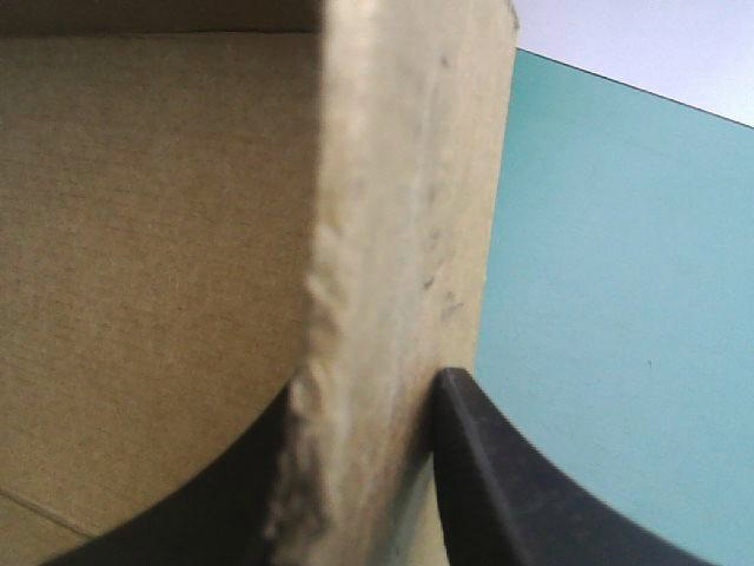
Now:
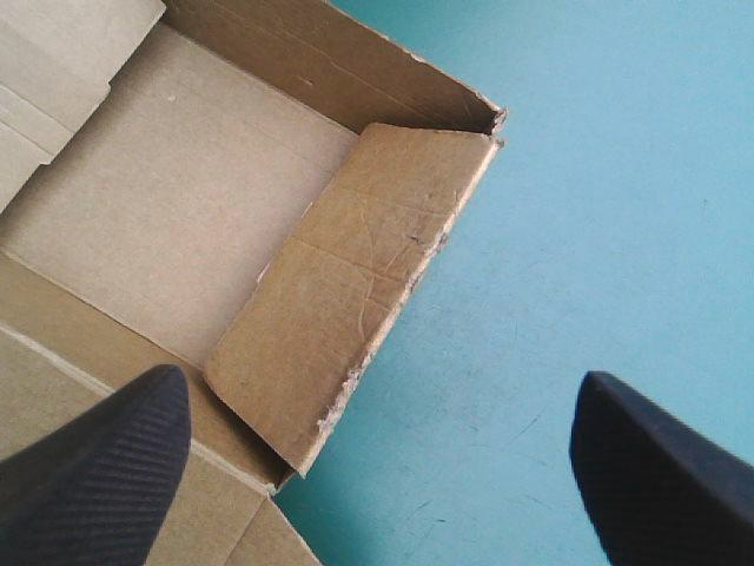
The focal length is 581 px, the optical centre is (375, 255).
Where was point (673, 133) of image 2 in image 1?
[596, 300]
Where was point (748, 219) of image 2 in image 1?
[694, 376]
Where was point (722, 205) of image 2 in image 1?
[662, 365]
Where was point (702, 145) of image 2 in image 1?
[628, 307]
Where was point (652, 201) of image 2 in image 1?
[586, 370]
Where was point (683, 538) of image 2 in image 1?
on the gripper
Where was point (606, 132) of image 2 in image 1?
[528, 308]
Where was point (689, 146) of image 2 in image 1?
[615, 310]
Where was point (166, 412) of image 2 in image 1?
on the gripper
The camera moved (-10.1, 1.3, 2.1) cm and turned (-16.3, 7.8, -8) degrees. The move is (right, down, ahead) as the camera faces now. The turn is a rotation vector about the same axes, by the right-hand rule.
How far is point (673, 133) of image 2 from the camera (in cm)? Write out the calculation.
In image 1: (596, 300)
Lens distortion: small
Corrected for the turn = (596, 300) rotated by (16.3, -7.8, 8) degrees = (515, 159)
Disparity in x = 515 − 673 = -158 px
Pixels from centre = 515 − 375 = 140 px
Depth = (focal length × move right − pixels from centre × move ahead) / disparity = (581 × (-10.1) − 140 × 2.1) / (-158) = (-5868.1 − 294) / (-158) = -6162.1 / (-158) = 39.0 cm
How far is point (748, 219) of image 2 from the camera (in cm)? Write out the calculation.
In image 1: (694, 376)
Lens distortion: small
Corrected for the turn = (694, 376) rotated by (16.3, -7.8, 8) degrees = (584, 241)
Disparity in x = 584 − 748 = -164 px
Pixels from centre = 584 − 375 = 209 px
Depth = (focal length × move right − pixels from centre × move ahead) / disparity = (581 × (-10.1) − 209 × 2.1) / (-164) = (-5868.1 − 438.9) / (-164) = -6307 / (-164) = 38.5 cm
